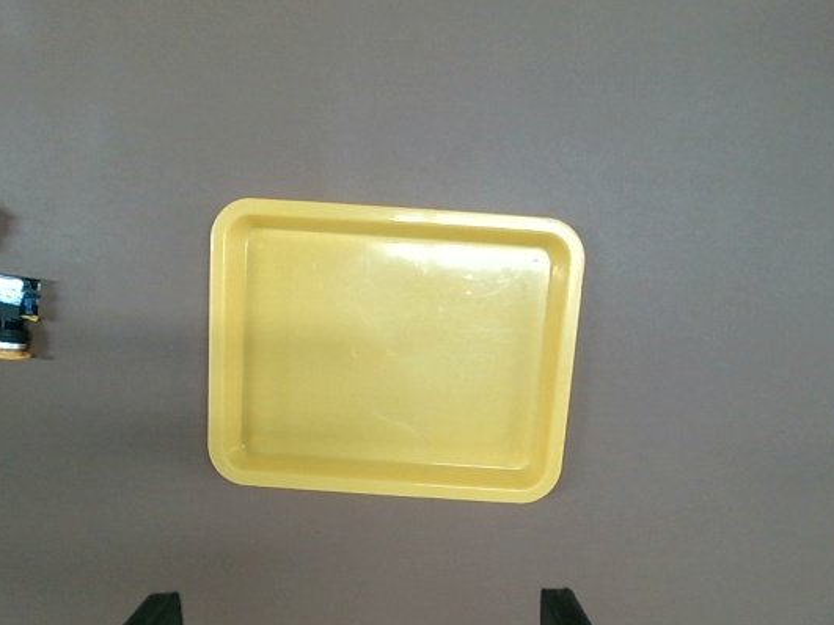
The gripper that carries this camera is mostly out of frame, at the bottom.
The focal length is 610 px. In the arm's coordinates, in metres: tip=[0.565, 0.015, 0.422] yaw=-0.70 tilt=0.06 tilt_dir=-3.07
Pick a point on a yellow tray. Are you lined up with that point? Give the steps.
Yellow tray: at (396, 350)
Going straight down, the gripper lands at: (404, 373)
Gap right in the picture ≈ -0.007 m
Gap up in the picture ≈ 0.021 m
Picture right, in the arm's axes = (cos(yaw), sin(yaw)) = (cos(-0.70), sin(-0.70)) = (0.765, -0.644)
Picture up, in the arm's axes = (-sin(yaw), cos(yaw)) = (0.644, 0.765)
Move = gap right × picture right + gap up × picture up = -0.007 × (0.765, -0.644) + 0.021 × (0.644, 0.765) = (0.008, 0.021) m
New position = tip + move = (0.565, 0.015) + (0.008, 0.021) = (0.573, 0.036) m
Distance to move = √(0.008² + 0.021²) = 0.022 m
Lined up (within 0.02 m)? 0.022 ≥ 0.02, so no
